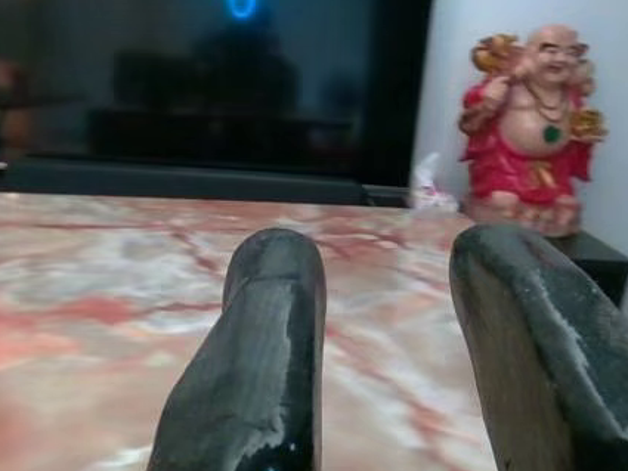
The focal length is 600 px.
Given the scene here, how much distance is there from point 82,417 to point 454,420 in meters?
0.208

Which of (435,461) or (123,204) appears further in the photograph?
(123,204)

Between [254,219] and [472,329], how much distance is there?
638 mm

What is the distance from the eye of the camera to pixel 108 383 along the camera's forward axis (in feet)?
1.129

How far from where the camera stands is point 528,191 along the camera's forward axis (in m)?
1.305

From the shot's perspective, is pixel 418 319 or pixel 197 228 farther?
pixel 197 228

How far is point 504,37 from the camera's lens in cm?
130.7

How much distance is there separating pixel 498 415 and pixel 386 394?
0.278 metres

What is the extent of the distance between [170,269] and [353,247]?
20.7cm

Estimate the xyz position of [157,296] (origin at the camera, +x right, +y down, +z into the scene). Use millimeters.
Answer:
(-127, 49, 470)

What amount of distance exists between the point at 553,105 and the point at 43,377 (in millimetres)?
1216

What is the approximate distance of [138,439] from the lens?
0.296 metres

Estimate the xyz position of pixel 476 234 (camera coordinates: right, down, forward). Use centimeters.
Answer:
(2.6, 0.0, 9.4)

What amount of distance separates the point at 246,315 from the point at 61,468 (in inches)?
9.87

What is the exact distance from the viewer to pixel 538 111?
1278 millimetres

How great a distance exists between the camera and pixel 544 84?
128.5 cm

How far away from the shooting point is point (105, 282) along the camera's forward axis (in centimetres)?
49.0

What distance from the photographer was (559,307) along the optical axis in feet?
0.227

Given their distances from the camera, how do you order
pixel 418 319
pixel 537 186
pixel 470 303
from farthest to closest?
pixel 537 186 → pixel 418 319 → pixel 470 303

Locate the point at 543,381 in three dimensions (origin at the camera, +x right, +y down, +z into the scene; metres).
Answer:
(0.025, 0.016, 0.064)

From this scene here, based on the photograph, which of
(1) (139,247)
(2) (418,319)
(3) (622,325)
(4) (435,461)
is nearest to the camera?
(3) (622,325)

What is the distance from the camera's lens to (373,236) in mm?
685

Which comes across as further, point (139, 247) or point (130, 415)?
point (139, 247)
